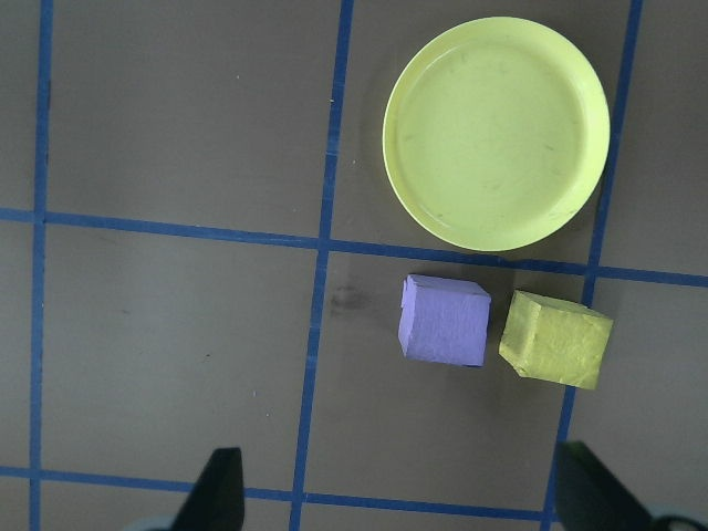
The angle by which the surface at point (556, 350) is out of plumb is 89 degrees.
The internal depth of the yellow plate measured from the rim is 1.5 cm.
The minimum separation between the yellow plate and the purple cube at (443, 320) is 2.7 cm.
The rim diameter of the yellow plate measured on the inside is 17.5 cm.
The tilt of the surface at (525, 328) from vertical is 3 degrees.
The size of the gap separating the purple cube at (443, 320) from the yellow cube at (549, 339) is 2.9 cm.
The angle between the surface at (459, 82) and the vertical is 88 degrees.
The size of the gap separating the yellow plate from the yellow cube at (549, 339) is 3.6 cm.
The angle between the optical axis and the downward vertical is 9 degrees.
